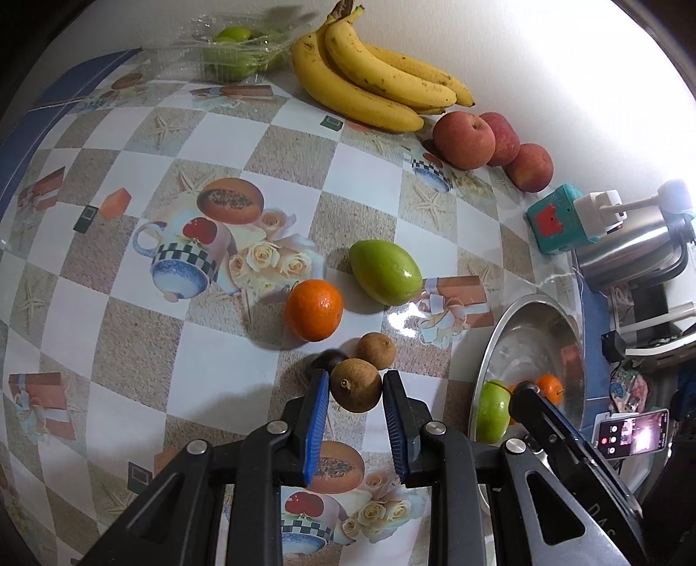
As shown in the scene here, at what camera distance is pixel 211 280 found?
15.9cm

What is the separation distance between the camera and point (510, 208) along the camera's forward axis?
293 mm

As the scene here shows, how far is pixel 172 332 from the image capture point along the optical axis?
14.3cm

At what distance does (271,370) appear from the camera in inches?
6.32

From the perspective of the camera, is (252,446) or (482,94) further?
(482,94)

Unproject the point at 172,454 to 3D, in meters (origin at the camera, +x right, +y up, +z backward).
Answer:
(-0.115, -0.095, -0.123)

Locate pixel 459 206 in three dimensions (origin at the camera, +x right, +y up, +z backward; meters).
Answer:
(0.111, 0.105, -0.250)

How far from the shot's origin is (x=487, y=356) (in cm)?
18.1

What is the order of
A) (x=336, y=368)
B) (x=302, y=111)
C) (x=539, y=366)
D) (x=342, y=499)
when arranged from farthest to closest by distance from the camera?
(x=539, y=366) > (x=302, y=111) > (x=342, y=499) > (x=336, y=368)

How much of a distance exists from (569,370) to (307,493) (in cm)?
32.8

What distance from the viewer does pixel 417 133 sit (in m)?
0.267

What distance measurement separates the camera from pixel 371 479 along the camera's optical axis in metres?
0.164

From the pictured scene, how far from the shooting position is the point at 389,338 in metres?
0.177

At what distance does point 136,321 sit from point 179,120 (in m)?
0.188

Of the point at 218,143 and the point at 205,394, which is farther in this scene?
the point at 218,143

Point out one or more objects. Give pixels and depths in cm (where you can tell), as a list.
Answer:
- small brown round fruit (356, 385): 11.6 cm
- phone (631, 431)
- green fruit (385, 272): 16.6 cm
- dark plum (327, 358): 15.1 cm

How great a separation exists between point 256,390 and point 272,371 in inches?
0.63

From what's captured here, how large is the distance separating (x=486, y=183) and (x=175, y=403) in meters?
0.388
